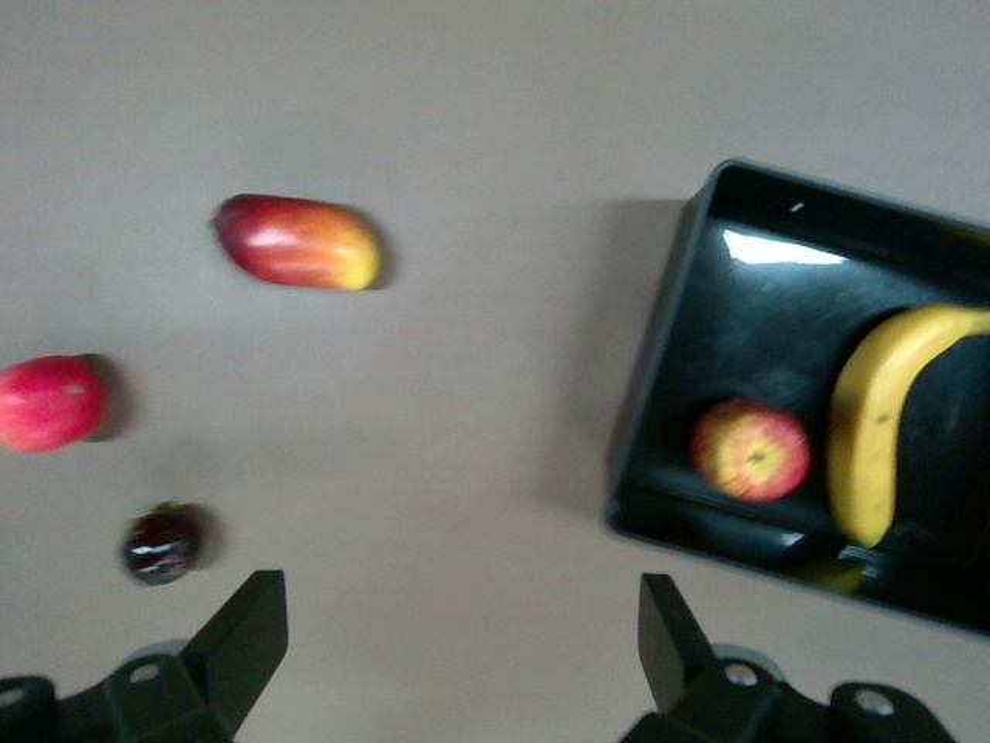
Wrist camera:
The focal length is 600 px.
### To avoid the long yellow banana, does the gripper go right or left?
left

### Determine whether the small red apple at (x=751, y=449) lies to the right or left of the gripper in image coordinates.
right

